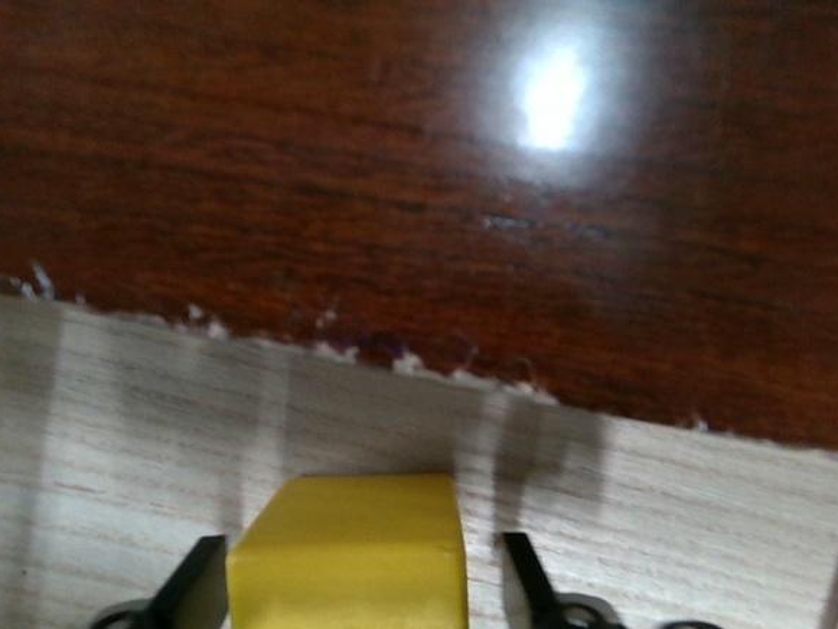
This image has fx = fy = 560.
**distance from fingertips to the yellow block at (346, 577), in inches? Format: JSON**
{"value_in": 2.1}

